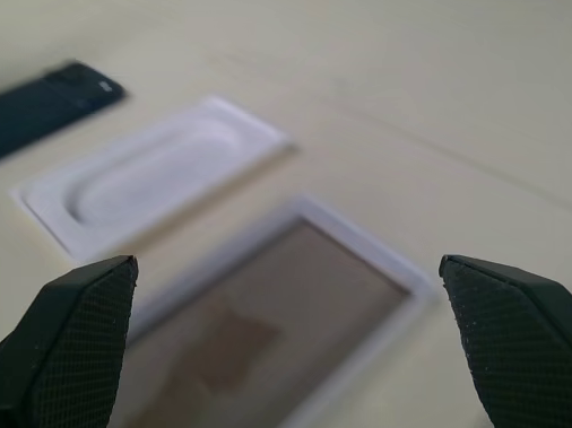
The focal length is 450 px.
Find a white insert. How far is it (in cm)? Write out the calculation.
Position in the image: (106, 198)
Opposite edges: (45, 228), (260, 120)
Apparent span = sqrt((260 - 45)**2 + (228 - 120)**2) = 241 px
Real span ~ 16.5 cm
Depth = focal length * real span / apparent span = 450 * 16.5 / 241 = 30.8 cm
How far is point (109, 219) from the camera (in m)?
0.270
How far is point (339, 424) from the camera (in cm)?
17.9
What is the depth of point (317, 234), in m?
0.251
